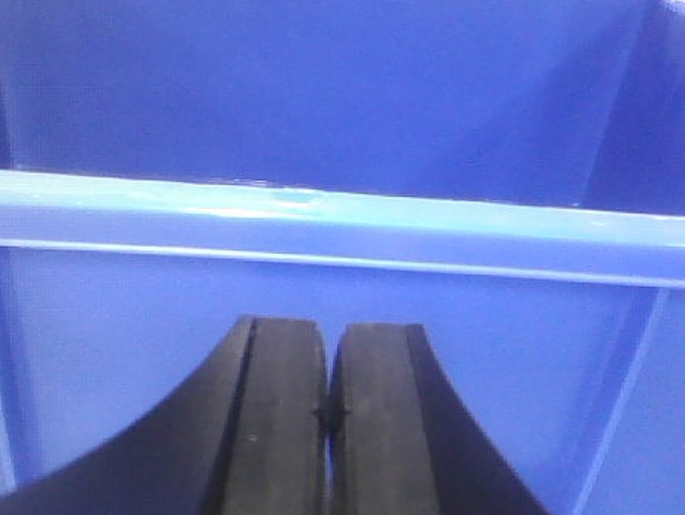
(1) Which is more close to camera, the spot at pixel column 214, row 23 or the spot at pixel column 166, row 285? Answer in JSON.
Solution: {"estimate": "spot at pixel column 166, row 285"}
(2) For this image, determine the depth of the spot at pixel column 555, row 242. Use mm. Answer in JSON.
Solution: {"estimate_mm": 213}
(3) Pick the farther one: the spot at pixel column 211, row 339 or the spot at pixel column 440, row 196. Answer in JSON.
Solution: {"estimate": "spot at pixel column 440, row 196"}
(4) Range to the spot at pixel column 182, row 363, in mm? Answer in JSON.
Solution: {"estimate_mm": 242}
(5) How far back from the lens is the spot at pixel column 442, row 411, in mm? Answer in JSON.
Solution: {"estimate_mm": 96}
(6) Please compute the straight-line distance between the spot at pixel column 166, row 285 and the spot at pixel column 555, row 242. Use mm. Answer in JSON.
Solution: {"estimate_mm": 115}
